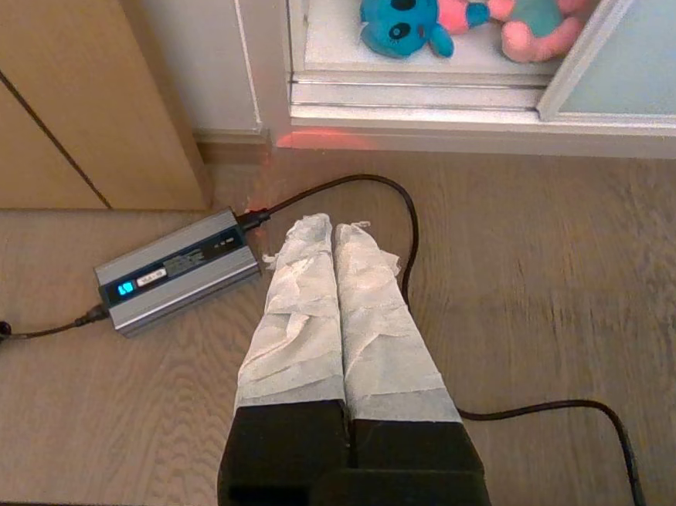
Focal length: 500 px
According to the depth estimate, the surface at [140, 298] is 70.4 cm from the camera.
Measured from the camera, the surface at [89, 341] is 73.0 cm away.
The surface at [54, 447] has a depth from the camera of 67.2 cm.
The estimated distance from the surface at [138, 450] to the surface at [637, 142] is 90.0 cm.
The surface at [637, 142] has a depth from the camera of 86.3 cm.
